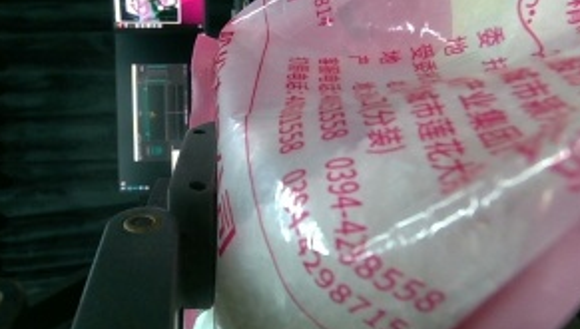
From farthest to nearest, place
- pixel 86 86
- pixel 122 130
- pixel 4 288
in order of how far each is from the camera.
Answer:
pixel 86 86, pixel 122 130, pixel 4 288

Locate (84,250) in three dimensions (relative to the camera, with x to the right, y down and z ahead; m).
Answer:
(-1.092, 0.457, 2.200)

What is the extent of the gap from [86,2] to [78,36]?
0.176 metres

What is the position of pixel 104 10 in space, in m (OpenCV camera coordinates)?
(-0.942, -0.781, 2.090)

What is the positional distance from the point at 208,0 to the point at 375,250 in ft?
6.289

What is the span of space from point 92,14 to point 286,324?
2380mm

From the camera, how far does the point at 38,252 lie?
7.112ft

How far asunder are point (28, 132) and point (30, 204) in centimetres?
37.7

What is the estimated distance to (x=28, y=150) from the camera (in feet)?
6.897

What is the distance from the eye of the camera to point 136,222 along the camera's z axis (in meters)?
0.078

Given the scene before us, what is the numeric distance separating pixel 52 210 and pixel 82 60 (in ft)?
2.612

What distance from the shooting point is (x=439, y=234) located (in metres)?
0.064

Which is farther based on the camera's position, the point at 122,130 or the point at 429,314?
the point at 122,130

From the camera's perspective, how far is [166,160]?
181.4 centimetres

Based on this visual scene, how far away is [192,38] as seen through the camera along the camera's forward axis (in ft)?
5.878

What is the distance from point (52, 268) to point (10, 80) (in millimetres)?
1004

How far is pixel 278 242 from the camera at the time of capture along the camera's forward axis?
7.4cm

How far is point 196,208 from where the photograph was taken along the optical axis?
3.52 inches

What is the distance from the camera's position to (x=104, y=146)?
84.75 inches

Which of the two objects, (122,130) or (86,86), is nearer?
(122,130)

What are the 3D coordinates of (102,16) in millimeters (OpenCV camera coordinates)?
(-953, -751, 2092)

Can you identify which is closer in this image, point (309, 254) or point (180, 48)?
point (309, 254)

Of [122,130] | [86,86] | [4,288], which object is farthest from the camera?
[86,86]
